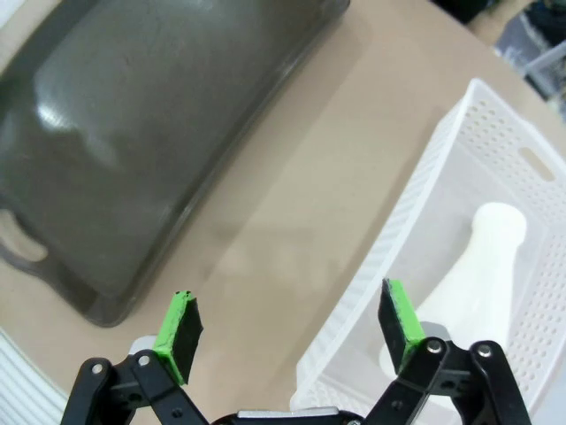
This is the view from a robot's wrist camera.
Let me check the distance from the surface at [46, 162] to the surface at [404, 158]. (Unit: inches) 13.5in
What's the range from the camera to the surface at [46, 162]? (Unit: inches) 9.8in
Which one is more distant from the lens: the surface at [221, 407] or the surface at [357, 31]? the surface at [357, 31]
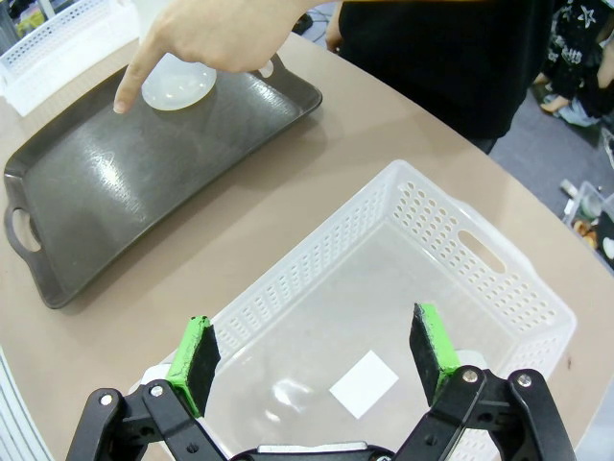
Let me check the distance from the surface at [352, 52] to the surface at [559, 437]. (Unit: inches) 22.8in
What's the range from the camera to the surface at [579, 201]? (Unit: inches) 52.3in
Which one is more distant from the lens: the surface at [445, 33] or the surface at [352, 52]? the surface at [352, 52]
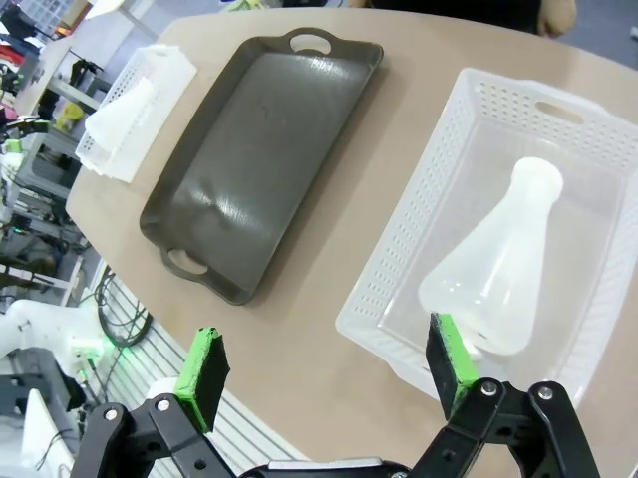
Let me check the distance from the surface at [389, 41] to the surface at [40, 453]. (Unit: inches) 54.6in
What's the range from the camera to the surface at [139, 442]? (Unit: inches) 4.0in
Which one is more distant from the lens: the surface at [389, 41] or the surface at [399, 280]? the surface at [389, 41]
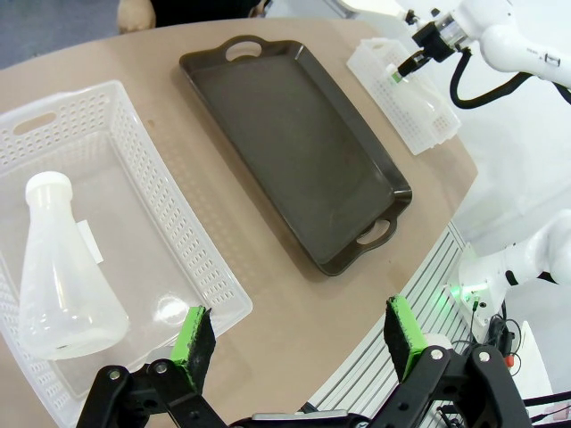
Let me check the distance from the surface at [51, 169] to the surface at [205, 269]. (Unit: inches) 8.5in
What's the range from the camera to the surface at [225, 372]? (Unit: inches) 12.8in
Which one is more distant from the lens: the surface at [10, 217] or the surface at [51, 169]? the surface at [51, 169]
